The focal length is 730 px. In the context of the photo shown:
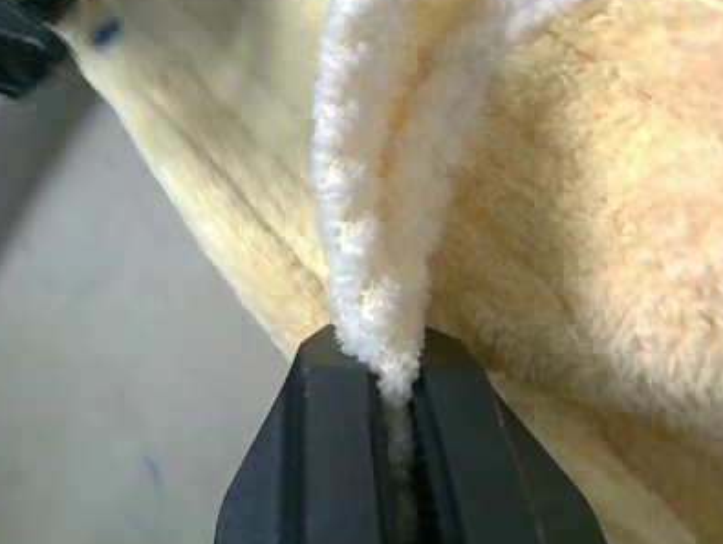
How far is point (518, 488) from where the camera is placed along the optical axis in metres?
0.067

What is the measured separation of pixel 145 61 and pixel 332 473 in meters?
0.160

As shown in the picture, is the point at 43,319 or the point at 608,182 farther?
the point at 43,319

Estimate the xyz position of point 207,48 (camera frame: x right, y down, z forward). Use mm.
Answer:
(-40, -58, 184)

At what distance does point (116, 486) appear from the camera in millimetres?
170

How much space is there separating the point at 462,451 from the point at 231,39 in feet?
0.463

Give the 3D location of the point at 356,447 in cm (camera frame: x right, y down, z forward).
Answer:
(-0.1, 1.6, 6.7)

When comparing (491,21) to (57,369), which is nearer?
(491,21)

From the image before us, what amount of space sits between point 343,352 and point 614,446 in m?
0.034

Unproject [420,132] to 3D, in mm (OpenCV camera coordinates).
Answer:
(7, -17, 88)

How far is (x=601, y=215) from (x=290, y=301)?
0.051 meters

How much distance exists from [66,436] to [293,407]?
0.139m

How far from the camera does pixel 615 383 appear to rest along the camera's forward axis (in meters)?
0.083

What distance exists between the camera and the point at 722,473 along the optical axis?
82 millimetres

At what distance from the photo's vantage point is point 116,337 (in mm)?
187

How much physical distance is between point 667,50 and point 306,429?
0.187 ft

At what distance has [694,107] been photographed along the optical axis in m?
0.081

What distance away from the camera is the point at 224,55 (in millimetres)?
180

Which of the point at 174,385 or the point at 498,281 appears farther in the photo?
the point at 174,385

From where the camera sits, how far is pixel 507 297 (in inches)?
3.47

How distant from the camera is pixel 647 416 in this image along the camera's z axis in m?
0.083
